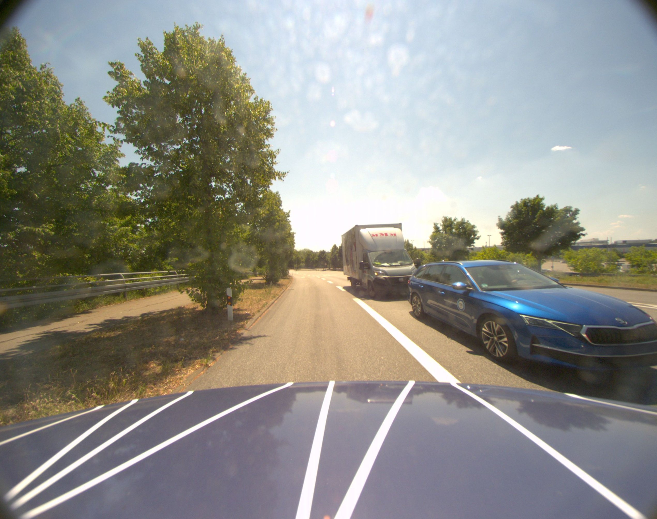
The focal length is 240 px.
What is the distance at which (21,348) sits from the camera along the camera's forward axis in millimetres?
4787

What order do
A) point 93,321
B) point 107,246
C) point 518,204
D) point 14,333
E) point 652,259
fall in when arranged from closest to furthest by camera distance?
point 14,333
point 93,321
point 107,246
point 518,204
point 652,259

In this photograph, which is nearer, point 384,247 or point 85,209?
point 85,209

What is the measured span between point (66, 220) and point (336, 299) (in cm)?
927

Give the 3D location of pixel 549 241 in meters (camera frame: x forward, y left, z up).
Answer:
(24.43, -23.34, 1.88)

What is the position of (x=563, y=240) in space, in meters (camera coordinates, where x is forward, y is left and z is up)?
(23.88, -24.26, 1.91)

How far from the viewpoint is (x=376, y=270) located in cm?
964

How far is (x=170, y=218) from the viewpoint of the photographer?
22.3 feet

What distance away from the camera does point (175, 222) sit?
6.91m

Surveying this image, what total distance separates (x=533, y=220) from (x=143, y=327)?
33383 mm

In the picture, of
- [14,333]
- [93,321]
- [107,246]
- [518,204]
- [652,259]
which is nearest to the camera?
[14,333]

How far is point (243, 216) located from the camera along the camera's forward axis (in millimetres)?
7583

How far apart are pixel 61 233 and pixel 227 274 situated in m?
5.07

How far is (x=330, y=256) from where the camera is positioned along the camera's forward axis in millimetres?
78260

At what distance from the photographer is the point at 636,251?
1194 inches

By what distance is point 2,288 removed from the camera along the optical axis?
6.05 metres

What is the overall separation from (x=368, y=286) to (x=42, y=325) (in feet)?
33.4

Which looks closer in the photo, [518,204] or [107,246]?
[107,246]

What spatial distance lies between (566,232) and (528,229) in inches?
119

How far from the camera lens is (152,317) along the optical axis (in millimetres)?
7385

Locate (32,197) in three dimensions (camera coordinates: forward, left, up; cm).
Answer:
(651, 795, 166)

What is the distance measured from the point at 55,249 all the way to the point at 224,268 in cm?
532

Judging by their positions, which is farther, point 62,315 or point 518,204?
point 518,204
